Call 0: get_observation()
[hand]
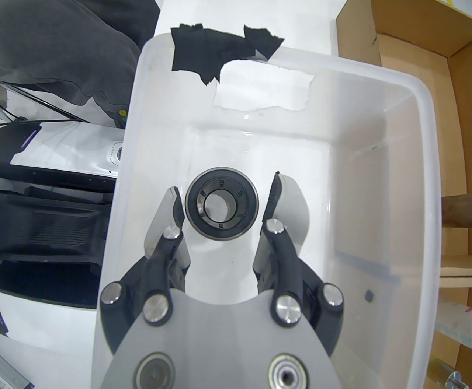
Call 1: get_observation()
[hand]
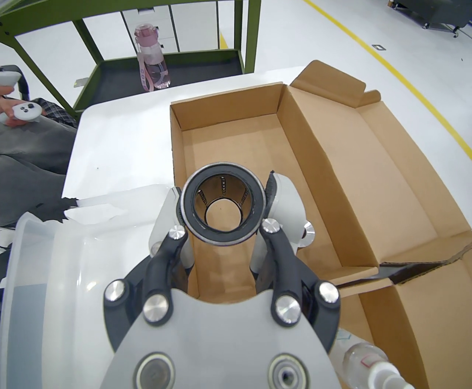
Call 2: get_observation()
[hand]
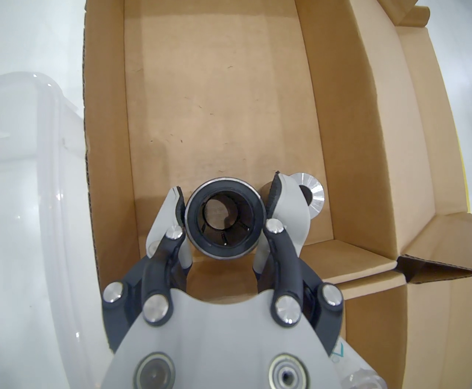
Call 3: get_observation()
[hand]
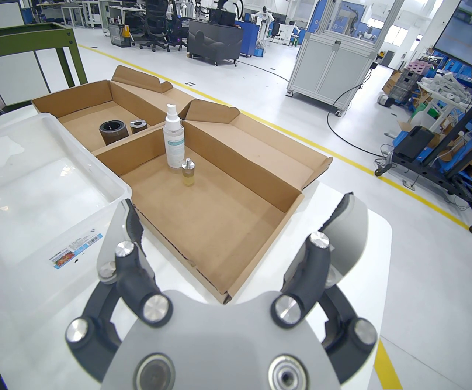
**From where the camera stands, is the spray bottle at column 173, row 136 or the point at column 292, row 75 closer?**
the spray bottle at column 173, row 136

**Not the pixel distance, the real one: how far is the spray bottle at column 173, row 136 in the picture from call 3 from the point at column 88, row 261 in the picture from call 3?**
9.6 inches

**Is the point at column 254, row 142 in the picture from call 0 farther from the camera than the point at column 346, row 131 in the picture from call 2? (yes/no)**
yes

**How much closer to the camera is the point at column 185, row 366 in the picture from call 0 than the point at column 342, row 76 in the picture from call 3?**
87.7 inches

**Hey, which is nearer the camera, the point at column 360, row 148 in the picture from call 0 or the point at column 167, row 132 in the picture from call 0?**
the point at column 360, row 148 in the picture from call 0

